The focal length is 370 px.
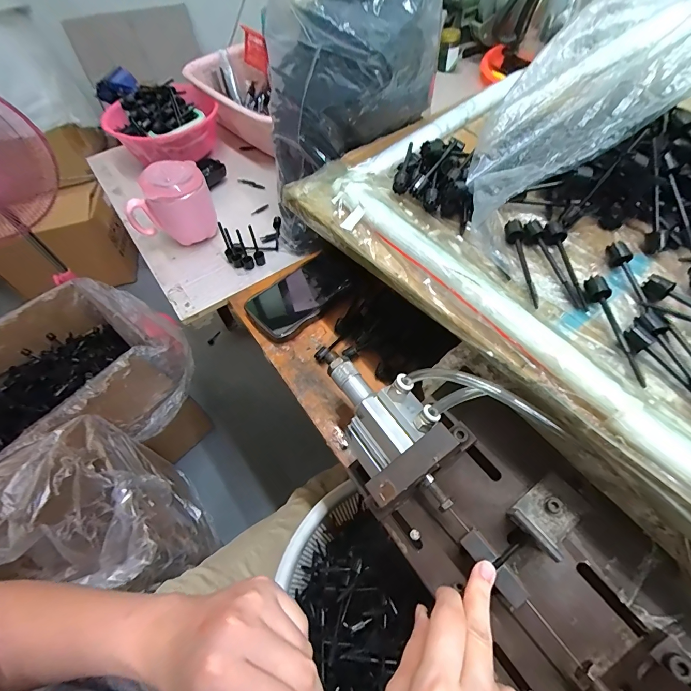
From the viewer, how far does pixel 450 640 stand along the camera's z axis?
7.78 inches

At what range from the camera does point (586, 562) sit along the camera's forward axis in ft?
0.86

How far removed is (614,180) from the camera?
312mm

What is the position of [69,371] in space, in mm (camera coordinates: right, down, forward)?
(-651, 62, 867)

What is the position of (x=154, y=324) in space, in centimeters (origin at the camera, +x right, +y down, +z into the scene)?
(-52.1, -5.7, 100.5)

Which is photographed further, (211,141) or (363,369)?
(211,141)

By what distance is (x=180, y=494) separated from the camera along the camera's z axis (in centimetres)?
78.6

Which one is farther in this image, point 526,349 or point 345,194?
point 345,194

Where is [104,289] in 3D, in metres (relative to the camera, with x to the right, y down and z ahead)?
(-0.638, -0.148, 0.973)

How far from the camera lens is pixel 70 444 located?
640mm

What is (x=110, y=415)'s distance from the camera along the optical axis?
2.577ft

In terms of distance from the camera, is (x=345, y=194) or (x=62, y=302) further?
(x=62, y=302)

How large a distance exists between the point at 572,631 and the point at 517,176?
1.068 ft

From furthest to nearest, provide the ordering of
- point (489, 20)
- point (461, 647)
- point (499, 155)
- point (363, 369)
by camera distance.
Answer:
point (489, 20) > point (363, 369) > point (499, 155) > point (461, 647)

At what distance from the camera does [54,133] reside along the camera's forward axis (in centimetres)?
114.7

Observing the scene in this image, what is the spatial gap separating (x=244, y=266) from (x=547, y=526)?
446 millimetres

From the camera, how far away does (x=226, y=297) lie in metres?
0.49

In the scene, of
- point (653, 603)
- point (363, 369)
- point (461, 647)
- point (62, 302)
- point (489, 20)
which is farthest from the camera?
point (62, 302)

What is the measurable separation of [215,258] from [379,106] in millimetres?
291

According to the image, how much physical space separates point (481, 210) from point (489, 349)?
0.11 m

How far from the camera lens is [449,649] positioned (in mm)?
193

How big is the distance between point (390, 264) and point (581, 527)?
247 millimetres

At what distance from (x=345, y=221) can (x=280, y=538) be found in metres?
0.46
